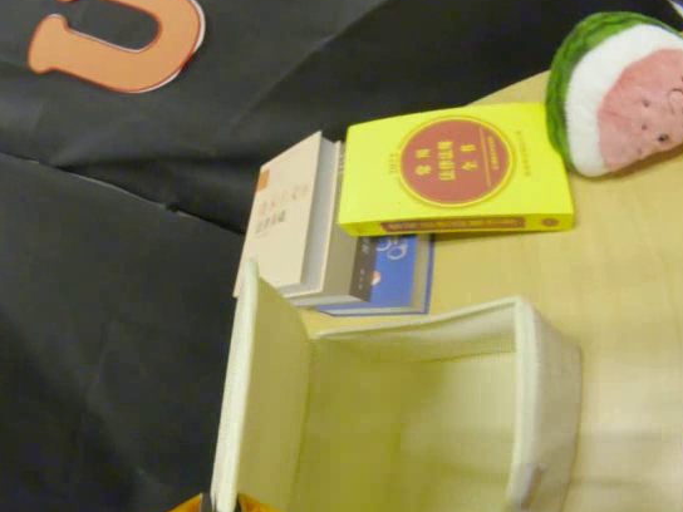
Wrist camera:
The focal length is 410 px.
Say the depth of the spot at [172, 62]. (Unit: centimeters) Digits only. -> 58.3
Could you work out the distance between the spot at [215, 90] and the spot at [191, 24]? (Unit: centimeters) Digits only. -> 16.2
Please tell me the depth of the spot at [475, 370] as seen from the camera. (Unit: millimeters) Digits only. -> 378
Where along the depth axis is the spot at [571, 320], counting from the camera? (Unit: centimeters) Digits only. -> 35.9
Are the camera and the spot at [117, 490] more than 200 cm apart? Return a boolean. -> False
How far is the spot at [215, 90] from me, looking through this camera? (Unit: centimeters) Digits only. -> 64.7
